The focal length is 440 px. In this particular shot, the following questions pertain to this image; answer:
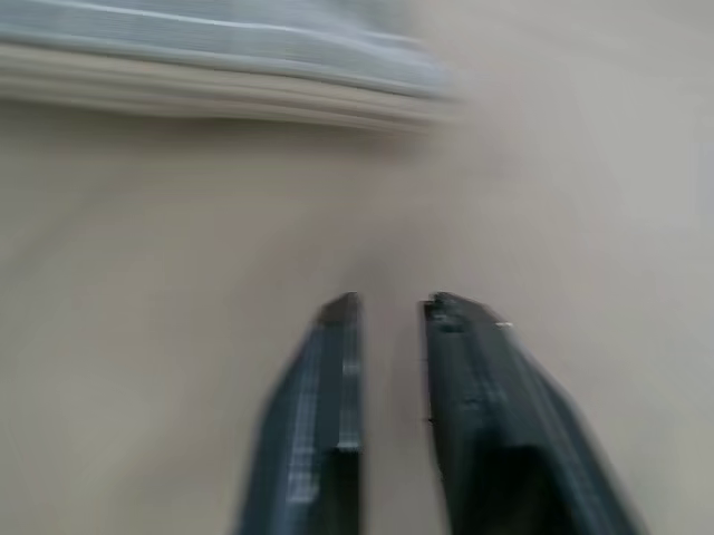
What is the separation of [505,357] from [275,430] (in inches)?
1.44

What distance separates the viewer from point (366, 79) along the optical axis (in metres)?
0.11

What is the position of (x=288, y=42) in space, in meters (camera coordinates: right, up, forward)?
(-0.015, 0.055, 0.107)

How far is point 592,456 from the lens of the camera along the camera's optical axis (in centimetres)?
6.1

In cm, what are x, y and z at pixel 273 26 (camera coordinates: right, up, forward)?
(-1.9, 5.9, 10.8)

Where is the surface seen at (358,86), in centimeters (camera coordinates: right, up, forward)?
(0.2, 4.5, 11.0)

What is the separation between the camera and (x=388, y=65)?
115 mm

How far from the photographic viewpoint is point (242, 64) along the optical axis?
0.336 ft

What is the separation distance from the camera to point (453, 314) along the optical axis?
0.08 metres

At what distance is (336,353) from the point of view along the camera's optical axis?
0.07 metres

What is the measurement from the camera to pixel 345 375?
69 mm

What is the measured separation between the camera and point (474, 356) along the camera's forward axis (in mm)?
69

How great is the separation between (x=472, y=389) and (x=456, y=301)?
2.7cm

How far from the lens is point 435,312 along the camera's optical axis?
8.4cm

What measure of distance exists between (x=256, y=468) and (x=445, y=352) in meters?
0.03
